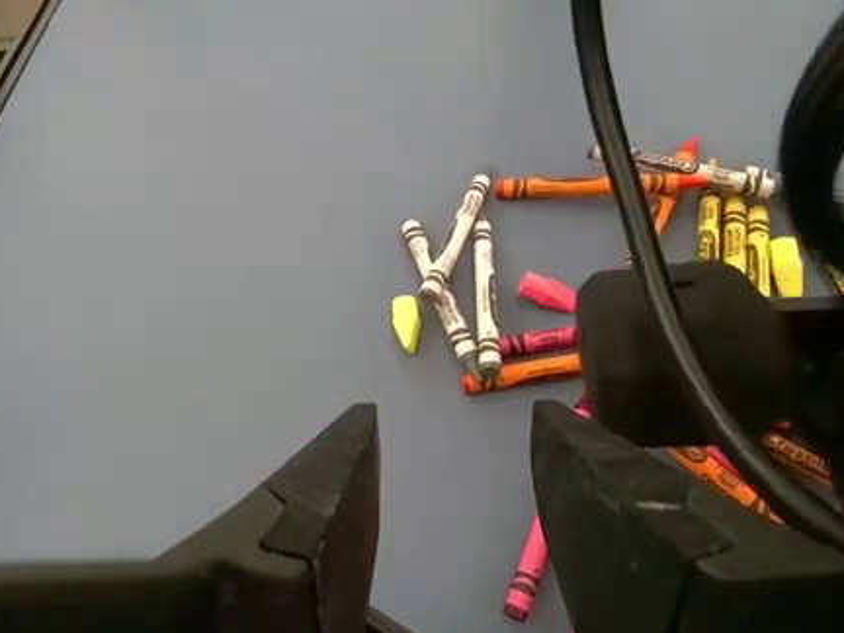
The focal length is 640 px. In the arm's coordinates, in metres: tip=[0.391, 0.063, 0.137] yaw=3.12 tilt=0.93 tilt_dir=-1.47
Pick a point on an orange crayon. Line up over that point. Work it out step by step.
Orange crayon: at (532, 372)
Where the gripper would land: (481, 593)
Error right in the image ~ 0.026 m
Error up in the image ~ 0.082 m
Image right, in the arm's axes = (cos(yaw), sin(yaw)) = (cos(3.12), sin(3.12)) = (-1.000, 0.022)
Image up, in the arm's axes = (-sin(yaw), cos(yaw)) = (-0.022, -1.000)
Move = error right * image right + error up * image up = 0.026 * (-1.000, 0.022) + 0.082 * (-0.022, -1.000) = (-0.028, -0.081) m
New position = tip + move = (0.391, 0.063) + (-0.028, -0.081) = (0.363, -0.018) m
Length of the move = sqrt((-0.028)**2 + (-0.081)**2) = 0.086 m
Lined up before the move (within 0.02 m)? 0.086 >= 0.02, so no
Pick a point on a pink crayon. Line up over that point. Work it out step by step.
Pink crayon: at (553, 338)
Where the gripper would land: (481, 593)
Error right in the image ~ 0.036 m
Error up in the image ~ 0.097 m
Image right, in the arm's axes = (cos(yaw), sin(yaw)) = (cos(3.12), sin(3.12)) = (-1.000, 0.022)
Image up, in the arm's axes = (-sin(yaw), cos(yaw)) = (-0.022, -1.000)
Move = error right * image right + error up * image up = 0.036 * (-1.000, 0.022) + 0.097 * (-0.022, -1.000) = (-0.038, -0.096) m
New position = tip + move = (0.391, 0.063) + (-0.038, -0.096) = (0.353, -0.033) m
Length of the move = sqrt((-0.038)**2 + (-0.096)**2) = 0.103 m
Lined up before the move (within 0.02 m)? 0.103 >= 0.02, so no
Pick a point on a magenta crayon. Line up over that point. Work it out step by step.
Magenta crayon: at (544, 290)
Where the gripper would land: (481, 593)
Error right in the image ~ 0.035 m
Error up in the image ~ 0.120 m
Image right, in the arm's axes = (cos(yaw), sin(yaw)) = (cos(3.12), sin(3.12)) = (-1.000, 0.022)
Image up, in the arm's axes = (-sin(yaw), cos(yaw)) = (-0.022, -1.000)
Move = error right * image right + error up * image up = 0.035 * (-1.000, 0.022) + 0.120 * (-0.022, -1.000) = (-0.038, -0.119) m
New position = tip + move = (0.391, 0.063) + (-0.038, -0.119) = (0.353, -0.056) m
Length of the move = sqrt((-0.038)**2 + (-0.119)**2) = 0.125 m
Lined up before the move (within 0.02 m)? 0.125 >= 0.02, so no
